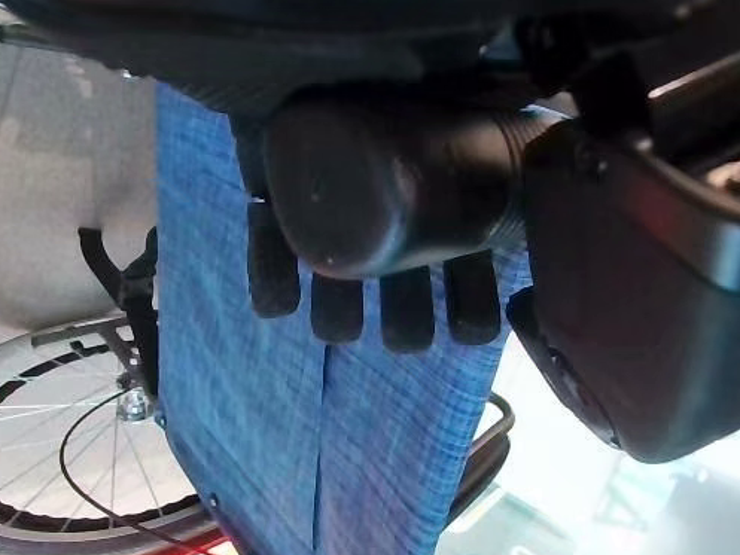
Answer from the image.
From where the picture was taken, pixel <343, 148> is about 6.6 cm away.
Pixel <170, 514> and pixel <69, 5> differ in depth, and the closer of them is pixel <69, 5>.
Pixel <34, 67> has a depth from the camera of 62.4 cm.
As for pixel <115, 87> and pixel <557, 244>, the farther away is pixel <115, 87>.
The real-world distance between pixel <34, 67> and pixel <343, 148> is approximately 76.9 cm.
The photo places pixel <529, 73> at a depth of 6.3 cm.
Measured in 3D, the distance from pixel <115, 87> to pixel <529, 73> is 80.5 cm.
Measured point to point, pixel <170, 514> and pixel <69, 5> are 58.1 cm apart.
